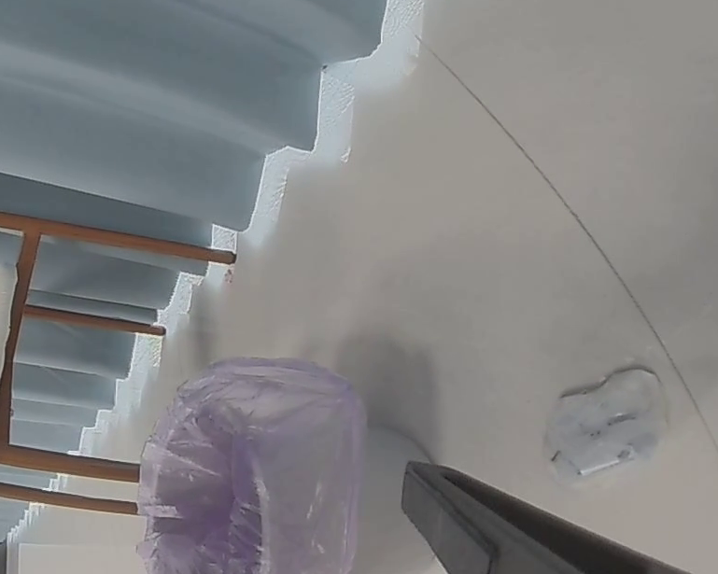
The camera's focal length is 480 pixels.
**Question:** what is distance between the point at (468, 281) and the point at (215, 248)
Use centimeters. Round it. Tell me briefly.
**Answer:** The real-world distance between the point at (468, 281) and the point at (215, 248) is approximately 53 cm.

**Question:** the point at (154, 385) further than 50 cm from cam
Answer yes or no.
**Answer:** Yes

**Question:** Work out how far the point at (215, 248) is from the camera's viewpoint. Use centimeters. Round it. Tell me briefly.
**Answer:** Measured from the camera, the point at (215, 248) is 88 cm away.

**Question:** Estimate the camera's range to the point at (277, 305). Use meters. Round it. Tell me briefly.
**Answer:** The point at (277, 305) is at a depth of 0.77 m.

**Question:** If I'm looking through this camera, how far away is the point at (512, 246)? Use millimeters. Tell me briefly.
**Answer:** The point at (512, 246) appears at a camera distance of 489 mm.

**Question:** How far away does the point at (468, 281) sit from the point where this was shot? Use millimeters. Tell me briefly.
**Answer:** The camera sees the point at (468, 281) at a depth of 523 mm.

